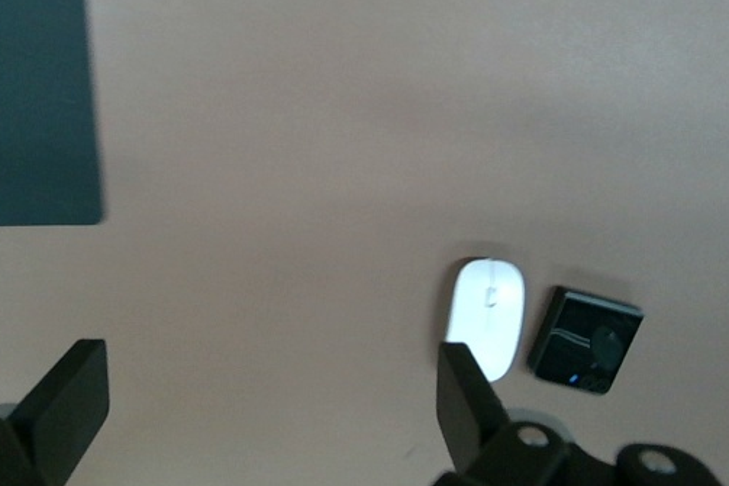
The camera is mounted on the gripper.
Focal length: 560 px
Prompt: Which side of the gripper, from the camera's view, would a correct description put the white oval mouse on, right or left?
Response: Right.

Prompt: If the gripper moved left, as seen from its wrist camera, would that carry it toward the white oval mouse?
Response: No.

